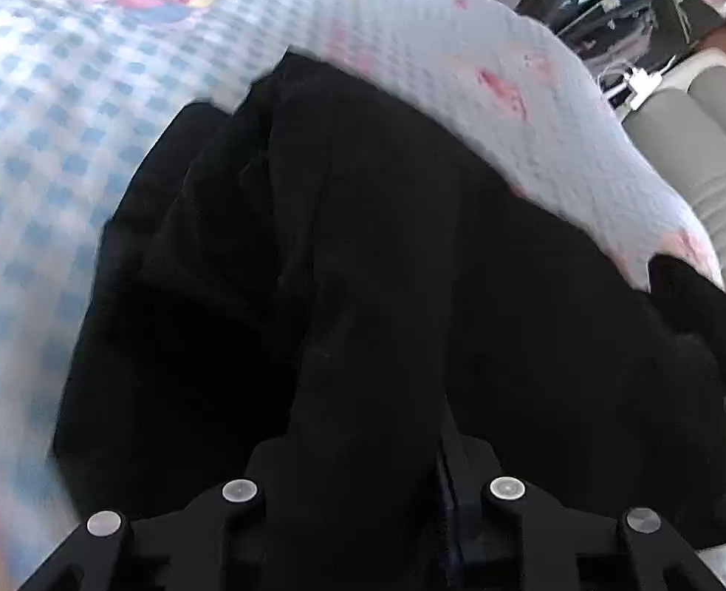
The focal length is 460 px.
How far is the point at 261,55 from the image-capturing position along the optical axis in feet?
1.227

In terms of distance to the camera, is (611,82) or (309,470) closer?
(309,470)

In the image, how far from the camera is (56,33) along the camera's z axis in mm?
244

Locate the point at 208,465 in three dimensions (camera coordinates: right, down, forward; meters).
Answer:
(-0.059, 0.065, 0.160)

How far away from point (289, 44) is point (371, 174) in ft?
1.247

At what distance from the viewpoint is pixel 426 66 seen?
603 mm

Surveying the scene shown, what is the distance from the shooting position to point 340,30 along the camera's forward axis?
509 millimetres

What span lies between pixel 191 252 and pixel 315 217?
2.09 inches

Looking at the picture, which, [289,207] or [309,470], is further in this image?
[289,207]

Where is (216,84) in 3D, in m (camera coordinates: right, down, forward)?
(-0.114, -0.162, 0.315)

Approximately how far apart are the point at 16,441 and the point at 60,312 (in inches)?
2.37

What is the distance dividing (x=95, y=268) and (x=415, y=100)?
1.427 ft

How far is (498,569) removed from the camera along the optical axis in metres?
0.069

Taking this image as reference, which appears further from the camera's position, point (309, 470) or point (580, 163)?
point (580, 163)

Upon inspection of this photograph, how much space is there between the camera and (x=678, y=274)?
1.500 ft

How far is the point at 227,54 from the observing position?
347 millimetres

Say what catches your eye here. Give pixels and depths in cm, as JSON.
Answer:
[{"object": "black garment", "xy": [365, 269], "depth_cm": 10.9}]

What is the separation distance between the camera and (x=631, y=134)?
1316 millimetres
